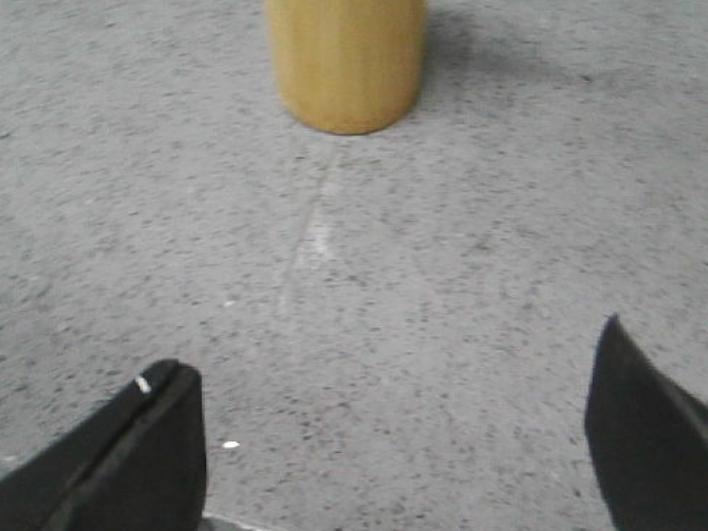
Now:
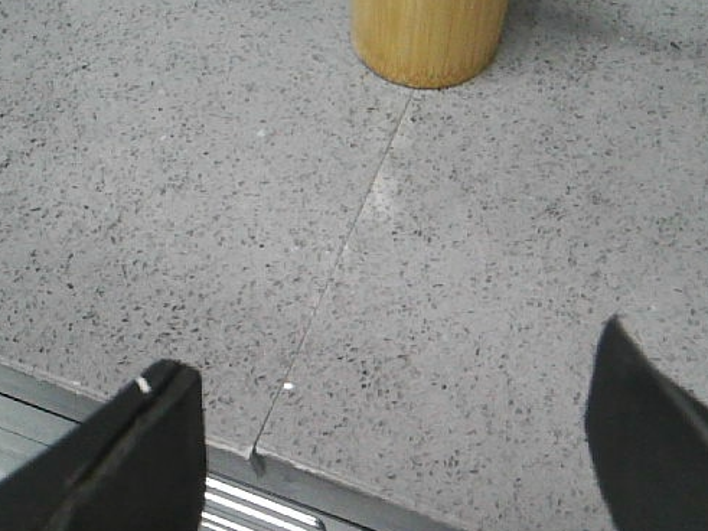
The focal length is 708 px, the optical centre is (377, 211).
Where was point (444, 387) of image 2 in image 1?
[387, 432]
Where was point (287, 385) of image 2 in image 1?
[228, 444]
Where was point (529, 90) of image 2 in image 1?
[452, 129]
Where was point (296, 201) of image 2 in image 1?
[229, 255]
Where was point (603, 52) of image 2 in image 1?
[519, 89]
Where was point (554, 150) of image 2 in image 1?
[480, 187]
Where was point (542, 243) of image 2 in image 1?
[474, 279]
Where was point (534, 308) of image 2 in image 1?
[470, 344]
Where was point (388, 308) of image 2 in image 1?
[326, 356]
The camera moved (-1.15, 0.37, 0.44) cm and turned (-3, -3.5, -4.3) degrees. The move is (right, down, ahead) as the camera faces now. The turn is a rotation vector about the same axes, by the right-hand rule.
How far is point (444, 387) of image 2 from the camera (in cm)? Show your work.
In image 1: (387, 432)
Lens distortion: small
Corrected for the turn = (387, 432) rotated by (3, 3.5, 4.3) degrees = (415, 394)
Shift in x = 415 - 444 = -29 px
Pixels from centre = 415 - 377 = 38 px
Depth = (focal length · move right - pixels from centre · move ahead) / shift = (708 · (-1.15) - 38 · 0.44) / (-29) = (-814.2 - 16.72) / (-29) = -830.92 / (-29) = 28.7 cm
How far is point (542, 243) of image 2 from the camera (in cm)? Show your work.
In image 1: (474, 279)
Lens distortion: small
Corrected for the turn = (474, 279) rotated by (3, 3.5, 4.3) degrees = (514, 251)
Shift in x = 514 - 542 = -28 px
Pixels from centre = 514 - 377 = 137 px
Depth = (focal length · move right - pixels from centre · move ahead) / shift = (708 · (-1.15) - 137 · 0.44) / (-28) = (-814.2 - 60.28) / (-28) = -874.48 / (-28) = 31.2 cm
